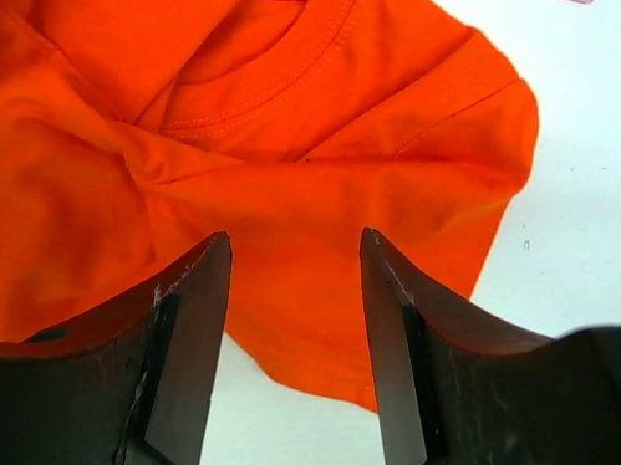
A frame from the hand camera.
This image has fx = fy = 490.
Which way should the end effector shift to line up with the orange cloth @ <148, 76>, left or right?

Should be left.

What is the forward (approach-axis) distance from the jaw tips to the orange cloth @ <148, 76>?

Roughly 7.7 centimeters ahead of the tips.

